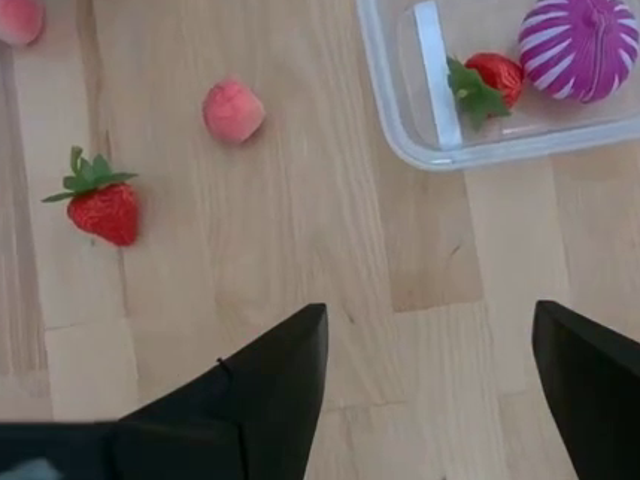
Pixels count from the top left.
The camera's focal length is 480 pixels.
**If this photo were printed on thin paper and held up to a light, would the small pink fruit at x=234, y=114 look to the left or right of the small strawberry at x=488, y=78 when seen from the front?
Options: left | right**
left

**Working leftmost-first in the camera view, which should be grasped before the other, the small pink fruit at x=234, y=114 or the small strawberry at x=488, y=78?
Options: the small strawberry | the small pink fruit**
the small pink fruit

